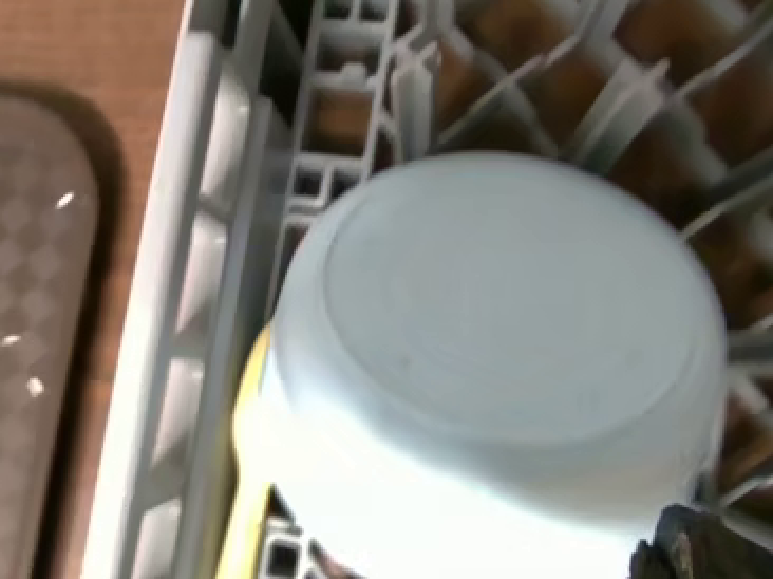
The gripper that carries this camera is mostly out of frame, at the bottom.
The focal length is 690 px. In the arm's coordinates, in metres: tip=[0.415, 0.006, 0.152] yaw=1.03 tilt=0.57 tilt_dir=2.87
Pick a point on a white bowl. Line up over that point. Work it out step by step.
White bowl: pixel (495, 396)
Going straight down, the gripper lands at: (341, 507)
Offset right in the image: about 0.032 m
Offset up in the image: about 0.025 m
Image right, in the arm's axes = (cos(yaw), sin(yaw)) = (cos(1.03), sin(1.03)) = (0.515, 0.857)
Image up, in the arm's axes = (-sin(yaw), cos(yaw)) = (-0.857, 0.515)
Move = offset right * image right + offset up * image up = 0.032 * (0.515, 0.857) + 0.025 * (-0.857, 0.515) = (-0.005, 0.040) m
New position = tip + move = (0.415, 0.006) + (-0.005, 0.040) = (0.410, 0.046) m
Distance to move = sqrt((-0.005)^2 + 0.040^2) = 0.040 m
Lined up already (within 0.02 m)? 0.040 >= 0.02, so no
